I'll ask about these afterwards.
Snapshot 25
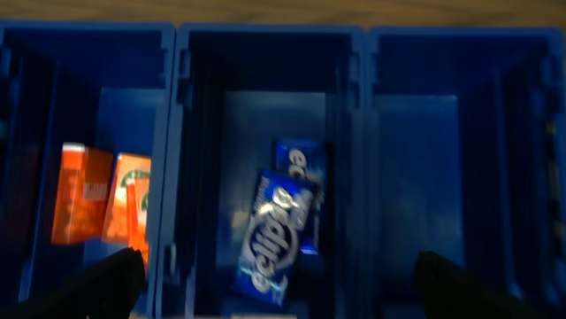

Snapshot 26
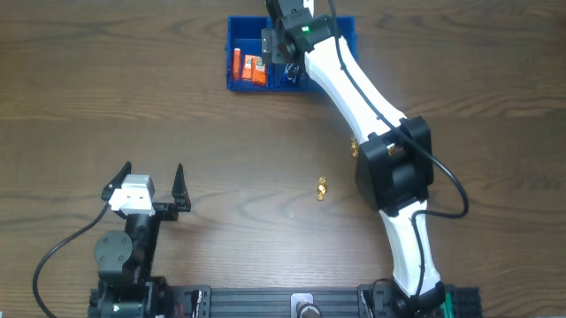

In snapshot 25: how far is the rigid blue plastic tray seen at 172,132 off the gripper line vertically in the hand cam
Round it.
Up 2 centimetres

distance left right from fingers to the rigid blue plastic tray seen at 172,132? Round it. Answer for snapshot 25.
Left 6 centimetres

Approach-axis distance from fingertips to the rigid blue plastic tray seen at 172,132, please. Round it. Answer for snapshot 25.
6 centimetres

